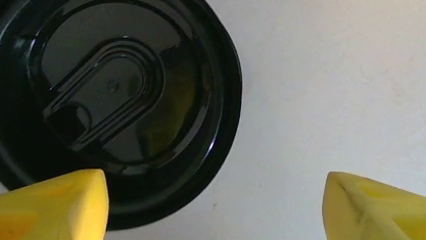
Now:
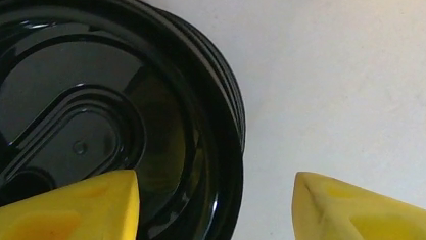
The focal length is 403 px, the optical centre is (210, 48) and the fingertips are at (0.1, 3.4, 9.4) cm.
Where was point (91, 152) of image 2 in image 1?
[121, 91]
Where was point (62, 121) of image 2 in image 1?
[101, 63]
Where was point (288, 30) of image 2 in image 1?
[280, 13]
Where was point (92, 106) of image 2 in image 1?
[125, 53]
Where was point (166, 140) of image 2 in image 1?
[180, 85]
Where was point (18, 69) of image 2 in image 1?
[66, 24]
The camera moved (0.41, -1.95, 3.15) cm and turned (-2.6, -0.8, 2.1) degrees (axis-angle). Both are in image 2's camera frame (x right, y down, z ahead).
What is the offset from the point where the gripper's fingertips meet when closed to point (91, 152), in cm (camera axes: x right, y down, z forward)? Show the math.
Match in image 1: (121, 91)
Lens distortion: small
Without the rotation = (121, 91) rotated by (2.6, 0.8, -2.1) degrees = (129, 76)
Parallax in y = 76 - 152 = -76 px
Pixels from centre = 76 - 48 = 28 px
Depth = (focal length · move down - pixels from centre · move ahead) / parallax = (403 · (-1.95) - 28 · 3.15) / (-76) = (-785.85 - 88.2) / (-76) = -874.05 / (-76) = 11.5 cm
Right of the camera = (x - centre x) · depth / focal length = (91 - 210) · 11.5 / 403 = -3.4 cm
Down from the camera = (y - centre y) · depth / focal length = (152 - 48) · 11.5 / 403 = 3.0 cm
Offset = (right, down, depth) - fingertips = (-3.4, 3.0, 11.5) - (0.1, 3.4, 9.4) = (-3.5, -0.4, 2.1) cm
Between the fingers? no
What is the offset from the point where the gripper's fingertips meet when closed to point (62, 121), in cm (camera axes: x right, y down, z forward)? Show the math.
Match in image 1: (101, 63)
Lens distortion: small
Without the rotation = (101, 63) rotated by (2.6, 0.8, -2.1) degrees = (107, 49)
Parallax in y = 49 - 121 = -72 px
Pixels from centre = 49 - 48 = 1 px
Depth = (focal length · move down - pixels from centre · move ahead) / parallax = (403 · (-1.95) - 1 · 3.15) / (-72) = (-785.85 - 3.15) / (-72) = -789 / (-72) = 11.0 cm
Right of the camera = (x - centre x) · depth / focal length = (62 - 210) · 11.0 / 403 = -4.0 cm
Down from the camera = (y - centre y) · depth / focal length = (121 - 48) · 11.0 / 403 = 2.0 cm
Offset = (right, down, depth) - fingertips = (-4.0, 2.0, 11.0) - (0.1, 3.4, 9.4) = (-4.1, -1.4, 1.6) cm
Between the fingers? no
